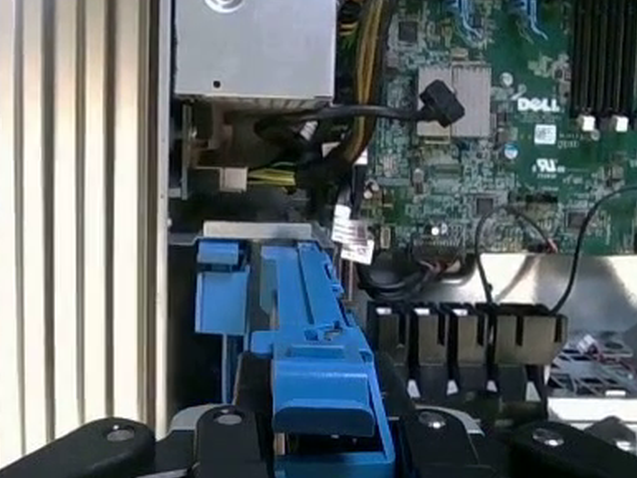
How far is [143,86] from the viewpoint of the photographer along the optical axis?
408mm

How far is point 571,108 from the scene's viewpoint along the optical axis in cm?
41.3

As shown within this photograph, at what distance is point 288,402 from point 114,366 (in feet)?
1.140

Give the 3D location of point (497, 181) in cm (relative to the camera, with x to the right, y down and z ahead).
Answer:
(11.2, -3.7, 41.8)

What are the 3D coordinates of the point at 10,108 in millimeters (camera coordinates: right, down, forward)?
(-201, -85, 405)

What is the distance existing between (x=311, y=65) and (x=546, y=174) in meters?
0.225

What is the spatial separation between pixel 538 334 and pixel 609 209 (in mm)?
123

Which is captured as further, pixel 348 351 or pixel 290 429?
pixel 348 351

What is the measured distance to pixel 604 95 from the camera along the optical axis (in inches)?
16.21

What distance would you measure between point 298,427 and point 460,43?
34.1 cm

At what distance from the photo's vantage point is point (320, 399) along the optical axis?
0.116m

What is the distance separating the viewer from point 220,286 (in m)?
0.271

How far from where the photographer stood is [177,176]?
274 mm

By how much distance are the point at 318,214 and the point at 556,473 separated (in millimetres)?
272

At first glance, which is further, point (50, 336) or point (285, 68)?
point (50, 336)

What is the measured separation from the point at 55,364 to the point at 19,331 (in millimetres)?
33

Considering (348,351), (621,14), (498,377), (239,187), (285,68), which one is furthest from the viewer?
(621,14)

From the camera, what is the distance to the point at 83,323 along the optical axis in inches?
16.81

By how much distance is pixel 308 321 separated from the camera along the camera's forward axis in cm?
15.3

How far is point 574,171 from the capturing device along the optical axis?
16.60 inches

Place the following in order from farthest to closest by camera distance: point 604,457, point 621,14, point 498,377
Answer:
point 621,14 > point 498,377 > point 604,457

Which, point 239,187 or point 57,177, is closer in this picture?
point 239,187

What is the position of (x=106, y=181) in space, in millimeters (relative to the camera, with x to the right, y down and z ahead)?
(-138, -38, 415)
